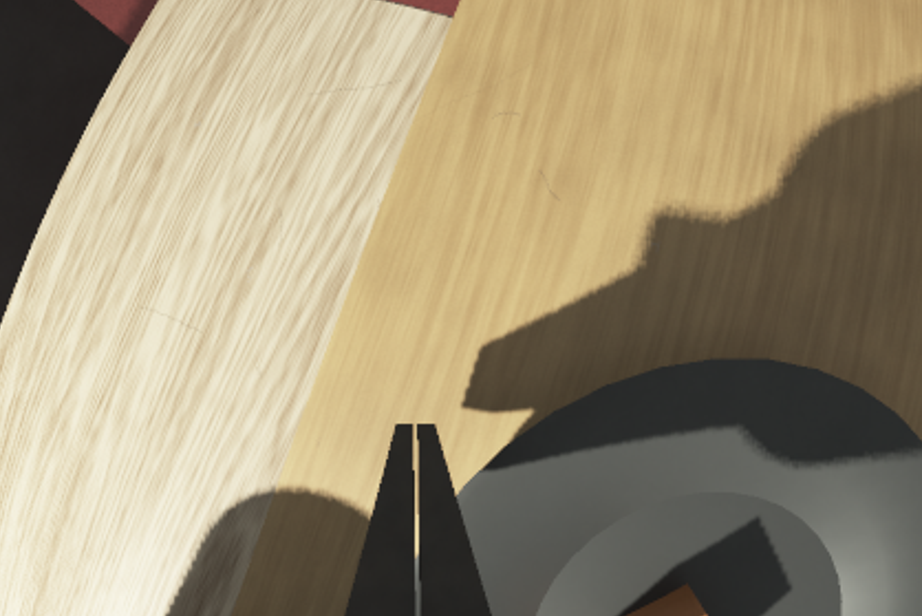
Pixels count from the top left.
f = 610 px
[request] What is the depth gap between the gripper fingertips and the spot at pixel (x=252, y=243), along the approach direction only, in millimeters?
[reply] Approximately 60 mm.
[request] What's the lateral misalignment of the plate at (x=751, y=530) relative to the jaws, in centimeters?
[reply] Right by 9.2 cm.
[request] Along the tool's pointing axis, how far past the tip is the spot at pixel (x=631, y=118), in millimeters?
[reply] Approximately 49 mm.
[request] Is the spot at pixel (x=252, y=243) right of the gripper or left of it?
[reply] Left.
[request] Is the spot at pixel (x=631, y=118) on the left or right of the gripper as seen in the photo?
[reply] Right.
